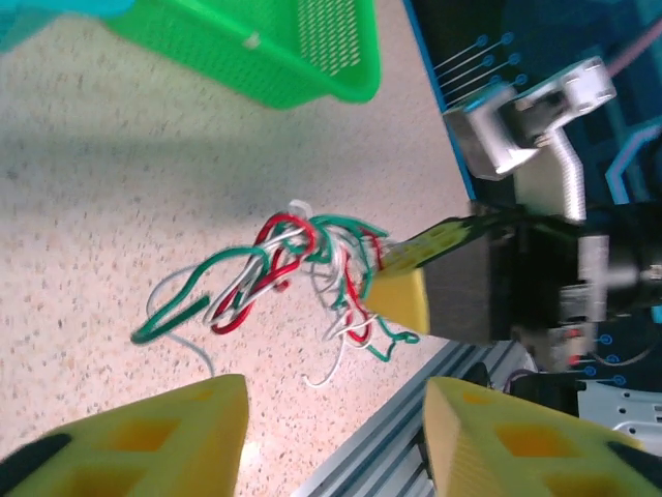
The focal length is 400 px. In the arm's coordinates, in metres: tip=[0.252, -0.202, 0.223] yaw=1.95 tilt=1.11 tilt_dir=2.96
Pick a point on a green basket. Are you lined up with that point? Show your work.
Green basket: pixel (286, 54)
Where the gripper would land if lowered vertically: (71, 403)
Offset right in the picture ~ 0.057 m
Offset up in the picture ~ 0.235 m
Picture right, in the arm's axes = (cos(yaw), sin(yaw)) = (cos(1.95), sin(1.95)) = (-0.370, 0.929)
Picture up, in the arm's axes = (-sin(yaw), cos(yaw)) = (-0.929, -0.370)
Move = offset right * picture right + offset up * picture up = 0.057 * (-0.370, 0.929) + 0.235 * (-0.929, -0.370) = (-0.239, -0.034) m
Target = tip + move = (0.252, -0.202) + (-0.239, -0.034) = (0.013, -0.236) m
Distance to move = sqrt((-0.239)**2 + (-0.034)**2) = 0.241 m
Lined up (within 0.02 m)? 0.241 >= 0.02, so no
